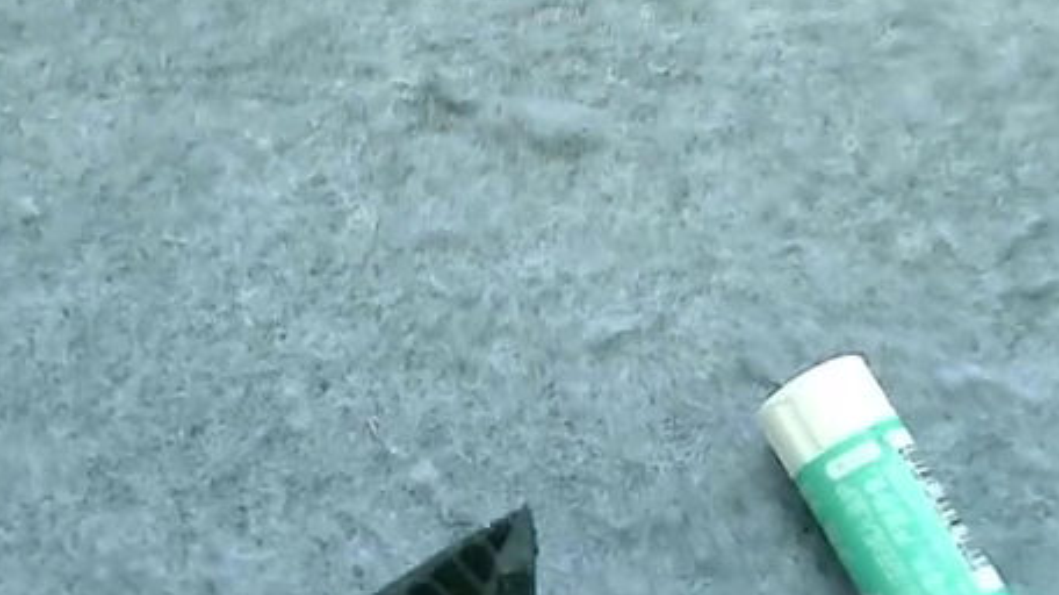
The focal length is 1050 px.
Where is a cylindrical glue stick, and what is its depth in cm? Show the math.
Pixel: (902, 554)
Edges: (855, 583), (959, 521)
Size in the image = √((959 - 855)² + (583 - 521)²) = 121 px
Physical size ≈ 1.8 cm
Depth = focal length · physical size / size in the image = 1050 · 1.8 / 121 = 15.6 cm
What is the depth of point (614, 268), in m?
0.201
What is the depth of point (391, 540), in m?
0.194
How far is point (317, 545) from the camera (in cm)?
19.8
